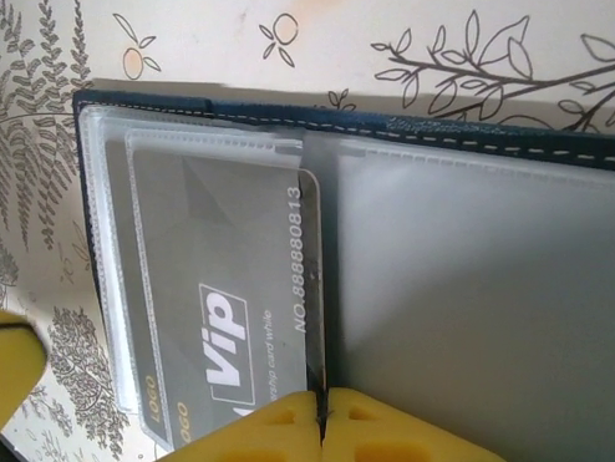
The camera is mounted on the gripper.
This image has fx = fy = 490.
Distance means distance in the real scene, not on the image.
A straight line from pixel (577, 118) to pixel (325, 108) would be 42 mm long.
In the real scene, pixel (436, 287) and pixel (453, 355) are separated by 11 mm, point to point.
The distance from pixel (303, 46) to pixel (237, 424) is 67 mm.
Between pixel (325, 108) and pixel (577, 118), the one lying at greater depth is pixel (325, 108).
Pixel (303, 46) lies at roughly 90 mm from the camera.
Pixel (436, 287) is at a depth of 74 mm.
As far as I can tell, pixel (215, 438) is 73 mm from the camera.
